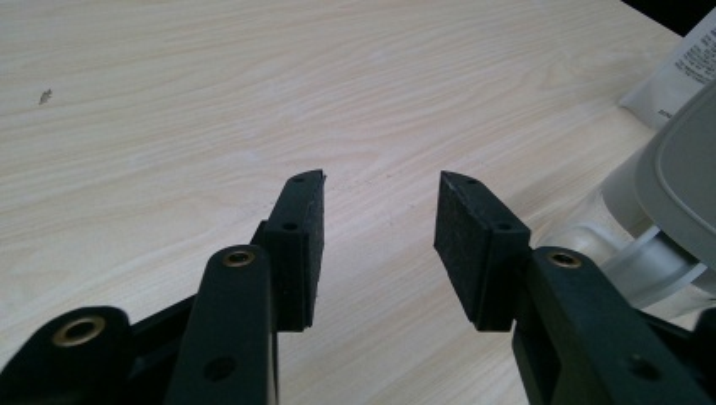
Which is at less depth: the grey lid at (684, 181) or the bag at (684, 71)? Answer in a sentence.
Between the grey lid at (684, 181) and the bag at (684, 71), the lens is nearest to the grey lid.
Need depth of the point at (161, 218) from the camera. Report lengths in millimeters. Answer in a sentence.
The distance between the lens and the point at (161, 218) is 214 millimeters.
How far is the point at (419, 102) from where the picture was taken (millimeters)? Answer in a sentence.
The camera is separated from the point at (419, 102) by 315 millimeters.
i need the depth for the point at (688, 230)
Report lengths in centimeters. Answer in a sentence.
The distance from the camera to the point at (688, 230) is 13.5 centimeters.
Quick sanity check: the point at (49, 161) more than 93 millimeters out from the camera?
yes
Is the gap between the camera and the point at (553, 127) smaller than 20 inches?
yes
